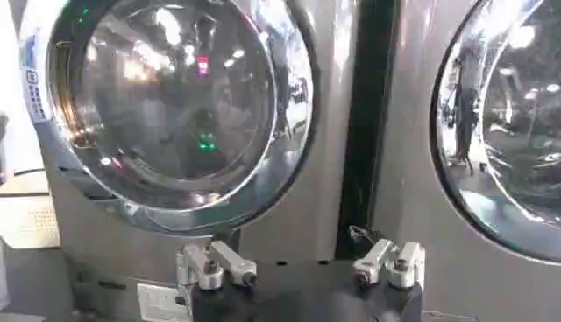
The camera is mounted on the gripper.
| distance from camera to the surface at (x=379, y=131) (mm) | 574 |
| lens-to-surface at (x=523, y=155) distance (mm) | 526 |
| the surface at (x=358, y=101) observed depth (mm) | 586 |
| the surface at (x=517, y=175) camera range (mm) | 530 |
| estimated 3D distance, the surface at (x=401, y=216) to the surface at (x=358, y=101) (mm) | 254 |
| distance from camera to the surface at (x=401, y=216) (mm) | 587 |
